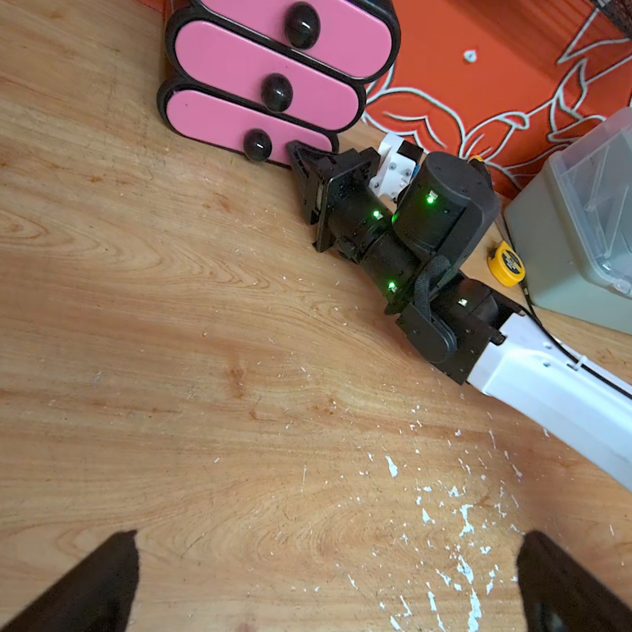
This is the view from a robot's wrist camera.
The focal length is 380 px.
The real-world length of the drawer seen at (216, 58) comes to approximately 18.9 cm.
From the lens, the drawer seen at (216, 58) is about 33.8 cm away.
